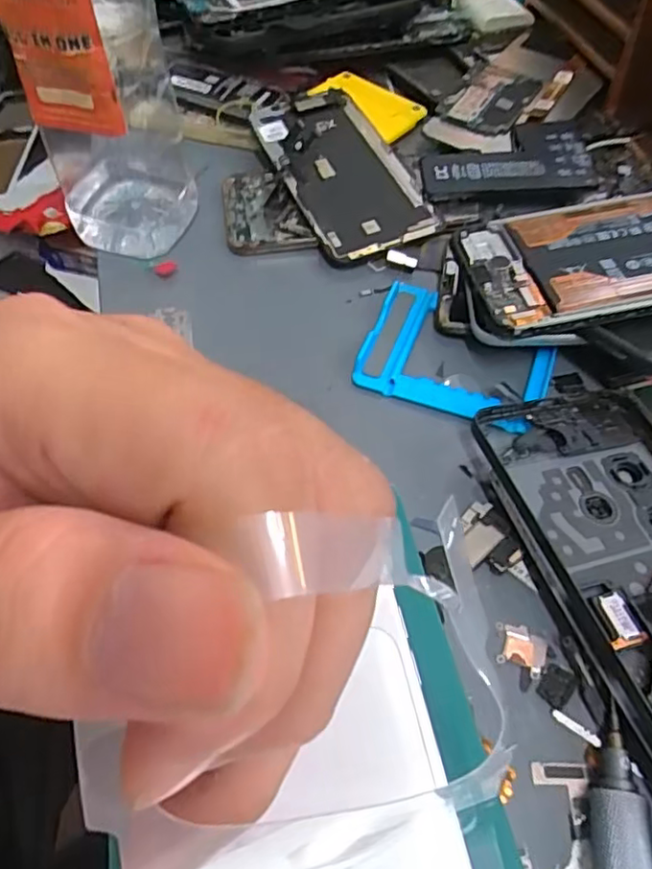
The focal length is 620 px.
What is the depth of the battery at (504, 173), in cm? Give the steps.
Endpoints: (420, 170), (591, 155)
Actual size ≈ 9.7 cm
Size in pixels = sqrt((591 - 420)^2 + (170 - 155)^2) = 172 px
Depth = focal length * actual size / size in pixels = 620 * 9.7 / 172 = 35.0 cm
